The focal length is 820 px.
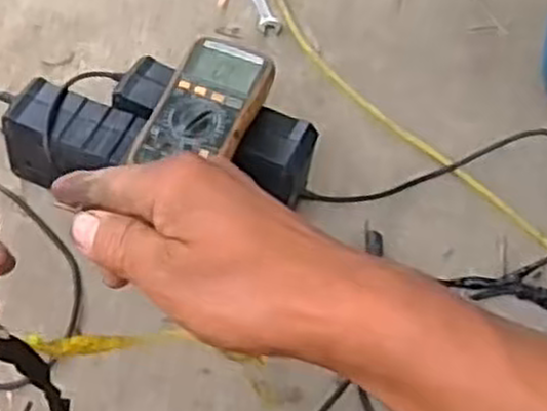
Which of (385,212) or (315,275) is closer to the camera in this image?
(315,275)

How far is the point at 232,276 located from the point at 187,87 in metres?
0.460

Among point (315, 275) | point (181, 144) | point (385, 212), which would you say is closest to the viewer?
point (315, 275)

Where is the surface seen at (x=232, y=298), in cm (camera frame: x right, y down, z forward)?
(-1.6, 3.5, 31.9)

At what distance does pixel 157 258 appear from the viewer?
32.9 cm

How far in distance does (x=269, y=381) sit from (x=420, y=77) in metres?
0.388

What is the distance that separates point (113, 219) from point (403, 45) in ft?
2.209

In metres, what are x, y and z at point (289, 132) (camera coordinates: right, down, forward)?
(0.015, -0.070, 0.792)

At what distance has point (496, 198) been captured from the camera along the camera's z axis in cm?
85.6

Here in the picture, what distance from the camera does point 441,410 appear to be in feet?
1.041

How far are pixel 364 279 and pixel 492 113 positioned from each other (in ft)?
2.076

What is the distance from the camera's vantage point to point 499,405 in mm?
311

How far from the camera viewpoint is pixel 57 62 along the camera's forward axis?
91.8 cm

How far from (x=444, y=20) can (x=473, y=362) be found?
0.727 meters

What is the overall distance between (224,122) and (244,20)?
10.66 inches

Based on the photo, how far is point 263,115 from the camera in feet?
2.629

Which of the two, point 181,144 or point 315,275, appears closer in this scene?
point 315,275

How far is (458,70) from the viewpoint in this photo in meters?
0.943

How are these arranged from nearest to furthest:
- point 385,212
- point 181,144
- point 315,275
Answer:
1. point 315,275
2. point 181,144
3. point 385,212

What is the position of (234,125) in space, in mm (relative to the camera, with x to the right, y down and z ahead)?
(-35, -72, 740)

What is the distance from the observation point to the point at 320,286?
32.0 centimetres

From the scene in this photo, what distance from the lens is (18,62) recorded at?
0.908m
